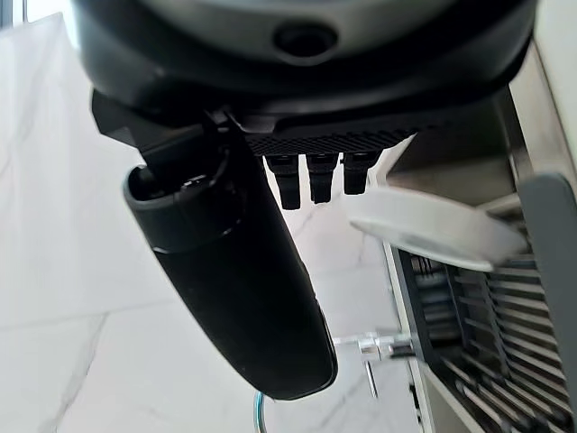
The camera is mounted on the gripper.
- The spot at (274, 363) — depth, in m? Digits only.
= 0.080
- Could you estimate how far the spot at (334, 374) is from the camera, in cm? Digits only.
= 9.4
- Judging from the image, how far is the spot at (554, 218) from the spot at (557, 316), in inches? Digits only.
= 2.1
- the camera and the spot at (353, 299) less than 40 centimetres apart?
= no
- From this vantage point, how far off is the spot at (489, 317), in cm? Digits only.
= 33.5
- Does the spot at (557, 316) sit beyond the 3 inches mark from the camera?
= yes
